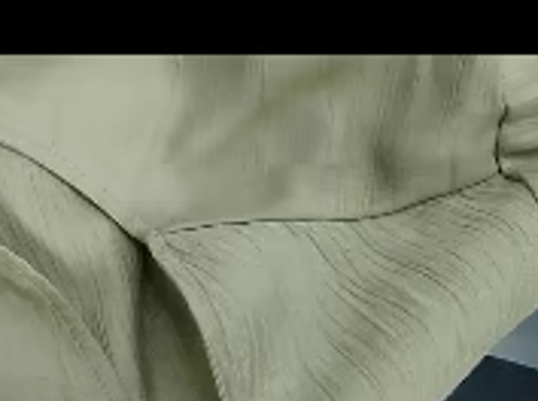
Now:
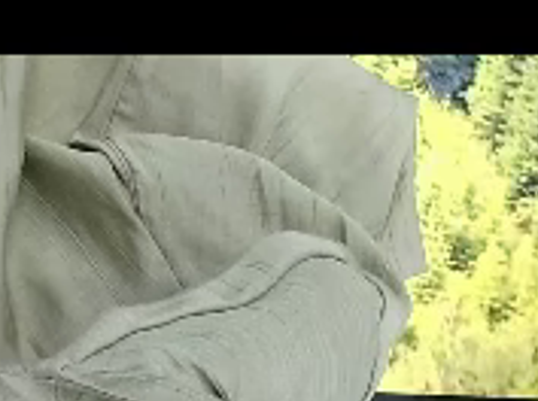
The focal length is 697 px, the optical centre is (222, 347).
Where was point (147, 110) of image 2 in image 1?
out of view
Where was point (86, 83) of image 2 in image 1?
out of view
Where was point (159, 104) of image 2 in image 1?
out of view
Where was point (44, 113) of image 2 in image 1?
out of view
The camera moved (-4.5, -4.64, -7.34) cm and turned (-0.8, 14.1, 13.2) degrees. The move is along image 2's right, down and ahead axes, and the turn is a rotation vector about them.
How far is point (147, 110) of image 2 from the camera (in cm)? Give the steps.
Same point in image 1: out of view, so can't triangulate
Depth by eye ≈ 34.0 cm
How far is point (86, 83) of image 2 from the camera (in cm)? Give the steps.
Same point in image 1: out of view, so can't triangulate
Depth by eye ≈ 32.9 cm
